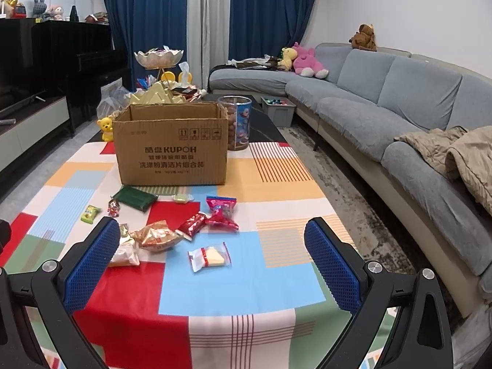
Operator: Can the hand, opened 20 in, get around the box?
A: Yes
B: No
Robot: A
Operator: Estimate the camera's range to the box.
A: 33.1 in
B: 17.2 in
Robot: B
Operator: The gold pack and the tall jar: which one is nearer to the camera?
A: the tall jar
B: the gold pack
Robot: B
